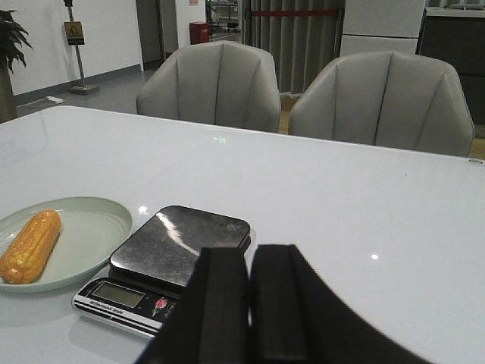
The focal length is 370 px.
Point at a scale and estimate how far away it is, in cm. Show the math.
Location: (152, 265)
Edge pixels: (104, 321), (218, 214)
Apparent span = √((218 - 104)² + (321 - 214)²) = 156 px
Physical span ≈ 19.8 cm
Distance from the camera = focal length × physical span / apparent span = 370 × 19.8 / 156 = 47.0 cm
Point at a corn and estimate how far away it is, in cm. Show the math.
Location: (24, 261)
Edge pixels: (17, 236), (47, 259)
Apparent span = √((47 - 17)² + (259 - 236)²) = 38 px
Physical span ≈ 4.5 cm
Distance from the camera = focal length × physical span / apparent span = 370 × 4.5 / 38 = 43.8 cm
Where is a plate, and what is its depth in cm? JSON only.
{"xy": [96, 224], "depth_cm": 55.3}
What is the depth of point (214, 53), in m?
1.266
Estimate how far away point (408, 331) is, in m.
0.394
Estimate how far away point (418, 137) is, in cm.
105.2
